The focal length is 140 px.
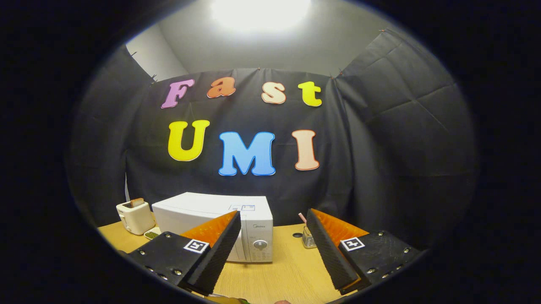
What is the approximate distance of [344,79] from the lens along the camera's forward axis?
82.1 cm

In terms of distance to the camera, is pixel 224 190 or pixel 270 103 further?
pixel 270 103

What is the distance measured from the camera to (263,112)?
0.887 meters

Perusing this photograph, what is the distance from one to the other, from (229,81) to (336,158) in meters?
1.035

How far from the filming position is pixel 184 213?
29.7cm

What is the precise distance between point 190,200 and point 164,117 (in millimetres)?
842

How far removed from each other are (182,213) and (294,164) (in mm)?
692

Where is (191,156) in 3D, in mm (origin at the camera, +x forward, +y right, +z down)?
(780, -534, -8)

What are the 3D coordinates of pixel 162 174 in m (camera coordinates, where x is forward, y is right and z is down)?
(0.718, -0.768, 0.135)

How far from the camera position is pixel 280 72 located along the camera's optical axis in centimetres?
96.6

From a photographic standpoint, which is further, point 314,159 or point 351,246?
point 314,159

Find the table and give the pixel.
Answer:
(288, 270)

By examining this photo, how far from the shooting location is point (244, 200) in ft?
1.715

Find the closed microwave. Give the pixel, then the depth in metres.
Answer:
[192,209], 0.340 metres

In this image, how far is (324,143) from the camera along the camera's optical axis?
0.883 metres

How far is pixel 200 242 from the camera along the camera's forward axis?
0.068m

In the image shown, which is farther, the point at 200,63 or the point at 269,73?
the point at 200,63

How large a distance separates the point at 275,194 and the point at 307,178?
0.233 meters

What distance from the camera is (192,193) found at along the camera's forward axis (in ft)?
1.894
